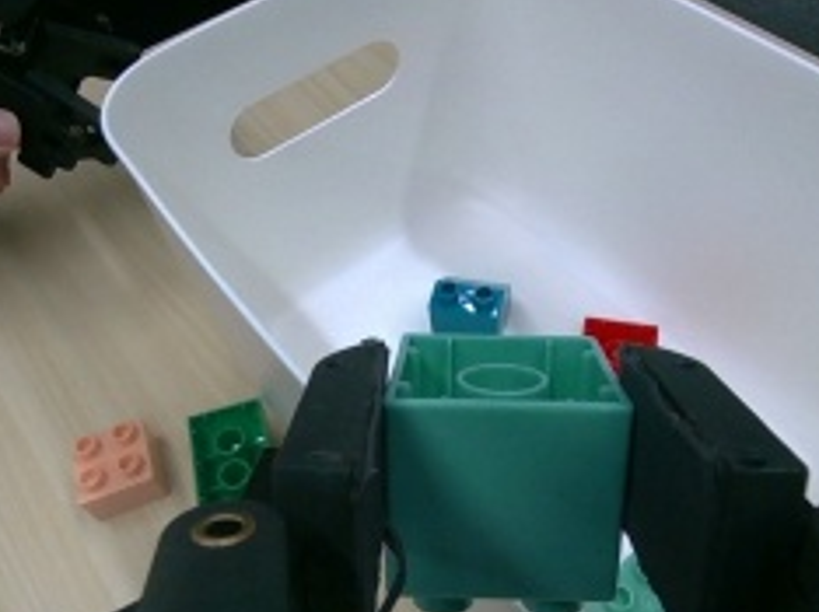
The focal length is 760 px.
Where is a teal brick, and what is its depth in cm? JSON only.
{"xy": [502, 459], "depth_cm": 9.6}
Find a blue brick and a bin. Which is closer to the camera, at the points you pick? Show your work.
Blue brick: pixel (467, 306), depth ≈ 33.6 cm
Bin: pixel (750, 162), depth ≈ 27.1 cm
Comparison: 27.1 < 33.6
Closer: bin
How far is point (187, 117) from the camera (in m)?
0.280
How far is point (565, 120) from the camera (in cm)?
33.3
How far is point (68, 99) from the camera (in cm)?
33.9
